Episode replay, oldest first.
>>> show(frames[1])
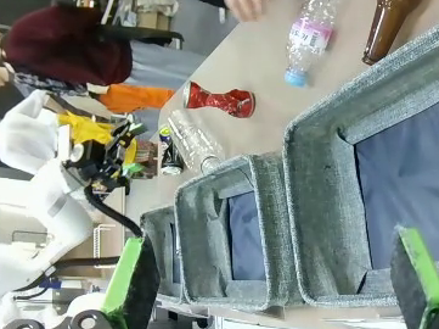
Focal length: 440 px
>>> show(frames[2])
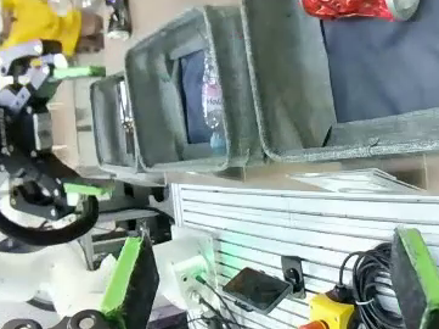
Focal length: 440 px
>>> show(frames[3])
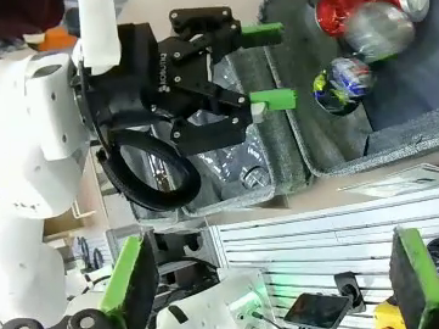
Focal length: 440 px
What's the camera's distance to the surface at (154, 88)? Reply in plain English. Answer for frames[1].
That's 260.0 cm.
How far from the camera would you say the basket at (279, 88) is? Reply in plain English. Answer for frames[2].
Roughly 50.3 cm from the viewpoint.
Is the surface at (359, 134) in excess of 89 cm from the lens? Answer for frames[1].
no
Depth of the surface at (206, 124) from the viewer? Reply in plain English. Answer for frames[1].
Close to 102.0 cm.
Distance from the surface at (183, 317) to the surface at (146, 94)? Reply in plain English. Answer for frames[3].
Best guess: 85.7 cm.
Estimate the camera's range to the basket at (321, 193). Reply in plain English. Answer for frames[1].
55.0 cm.
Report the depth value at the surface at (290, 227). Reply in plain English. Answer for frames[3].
Around 93.1 cm.
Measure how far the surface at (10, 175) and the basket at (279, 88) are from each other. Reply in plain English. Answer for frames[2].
It's about 30.8 cm.
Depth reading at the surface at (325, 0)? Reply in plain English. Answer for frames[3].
Looks like 45.5 cm.
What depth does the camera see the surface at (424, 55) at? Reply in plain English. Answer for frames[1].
I'd estimate 36.5 cm.
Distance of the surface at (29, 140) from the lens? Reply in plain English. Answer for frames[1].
Maybe 252.2 cm.
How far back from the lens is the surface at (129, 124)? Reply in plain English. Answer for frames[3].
The depth is 36.6 cm.
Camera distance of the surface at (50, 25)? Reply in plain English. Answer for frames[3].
Approximately 211.0 cm.
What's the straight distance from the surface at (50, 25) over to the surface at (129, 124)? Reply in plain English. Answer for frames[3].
I'd say 204.3 cm.
